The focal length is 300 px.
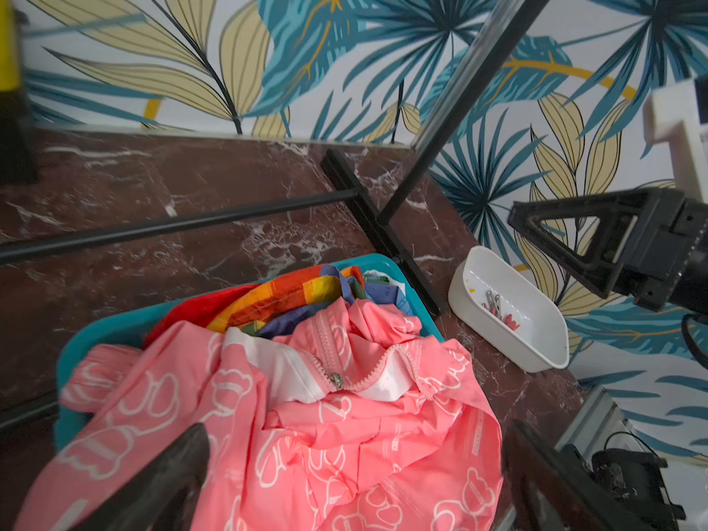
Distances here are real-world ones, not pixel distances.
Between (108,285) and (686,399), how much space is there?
3.147 feet

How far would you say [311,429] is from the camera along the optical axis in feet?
0.750

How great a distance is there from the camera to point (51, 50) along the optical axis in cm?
39.6

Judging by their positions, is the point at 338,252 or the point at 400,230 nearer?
the point at 338,252

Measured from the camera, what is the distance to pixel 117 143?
456mm

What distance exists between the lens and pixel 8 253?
0.300 m

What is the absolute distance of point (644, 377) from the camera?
59.5 cm

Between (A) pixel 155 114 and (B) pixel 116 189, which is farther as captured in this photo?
(A) pixel 155 114

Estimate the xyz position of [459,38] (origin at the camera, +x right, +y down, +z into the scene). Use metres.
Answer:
(0.251, -0.502, 0.697)

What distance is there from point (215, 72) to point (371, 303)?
484 millimetres

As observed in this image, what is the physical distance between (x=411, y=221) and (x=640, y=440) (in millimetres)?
638

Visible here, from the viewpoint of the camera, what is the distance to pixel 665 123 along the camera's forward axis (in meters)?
0.198

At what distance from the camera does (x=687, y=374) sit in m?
0.542

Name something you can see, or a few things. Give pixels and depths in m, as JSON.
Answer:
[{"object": "red jacket", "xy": [189, 312], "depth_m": 0.261}, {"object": "white tub", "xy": [459, 286], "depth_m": 0.552}]

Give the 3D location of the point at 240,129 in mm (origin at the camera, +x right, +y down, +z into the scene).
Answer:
(-232, -260, 610)

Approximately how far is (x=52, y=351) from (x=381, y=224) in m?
0.469

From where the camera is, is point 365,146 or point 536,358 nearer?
point 536,358

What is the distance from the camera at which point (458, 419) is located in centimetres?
27.5
